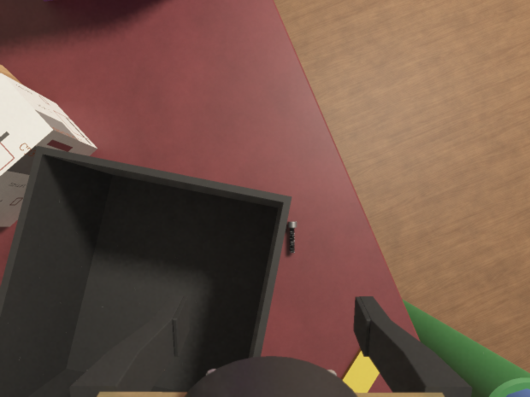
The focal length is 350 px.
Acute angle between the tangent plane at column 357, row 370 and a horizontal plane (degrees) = 0 deg
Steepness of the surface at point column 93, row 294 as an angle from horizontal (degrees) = 0 deg
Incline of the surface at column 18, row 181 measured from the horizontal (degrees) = 90 deg
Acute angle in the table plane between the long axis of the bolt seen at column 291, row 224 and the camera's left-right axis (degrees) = 89 deg
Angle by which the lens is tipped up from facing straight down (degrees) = 4 deg
